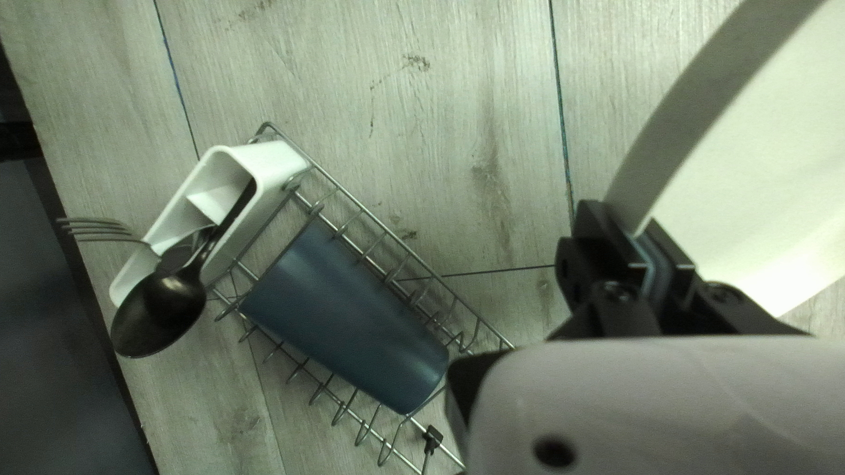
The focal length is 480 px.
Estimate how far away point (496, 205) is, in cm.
38.0
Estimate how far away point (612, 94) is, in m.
0.34
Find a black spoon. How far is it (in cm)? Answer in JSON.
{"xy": [163, 305], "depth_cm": 28.6}
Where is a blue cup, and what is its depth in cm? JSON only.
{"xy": [318, 302], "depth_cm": 33.4}
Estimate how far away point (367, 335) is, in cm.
34.6
